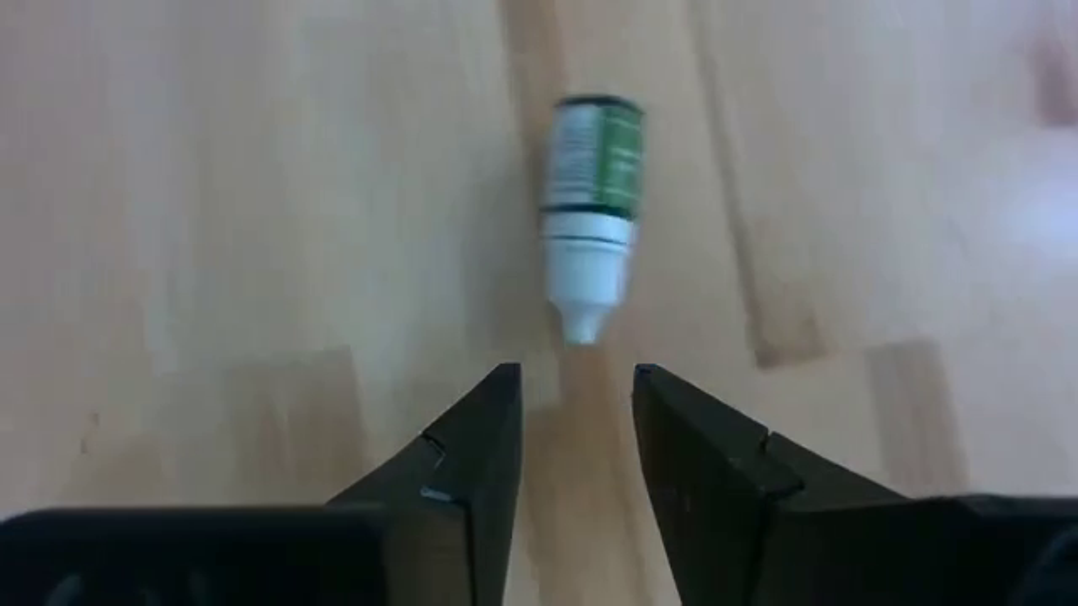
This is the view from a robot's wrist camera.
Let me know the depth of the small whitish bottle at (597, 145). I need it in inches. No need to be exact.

4 in

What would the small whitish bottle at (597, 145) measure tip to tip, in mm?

48 mm

